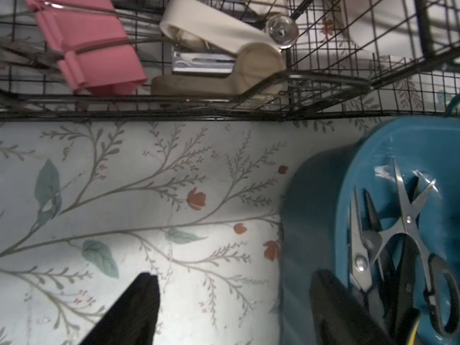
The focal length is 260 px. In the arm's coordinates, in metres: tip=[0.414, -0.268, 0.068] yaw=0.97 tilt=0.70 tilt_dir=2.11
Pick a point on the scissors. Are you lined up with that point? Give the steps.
Scissors: pixel (375, 239)
Where the gripper would land if lowered vertically: (201, 249)
Offset right in the image: about 0.113 m
Offset up in the image: about 0.000 m
Image right, in the arm's axes = (cos(yaw), sin(yaw)) = (cos(0.97), sin(0.97)) = (0.565, 0.825)
Image up, in the arm's axes = (-sin(yaw), cos(yaw)) = (-0.825, 0.565)
Move = offset right * image right + offset up * image up = 0.113 * (0.565, 0.825) + 0.000 * (-0.825, 0.565) = (0.064, 0.093) m
Target = tip + move = (0.414, -0.268) + (0.064, 0.093) = (0.478, -0.175) m
Length of the move = sqrt(0.064^2 + 0.093^2) = 0.113 m
Lined up (within 0.02 m)? 0.113 >= 0.02, so no
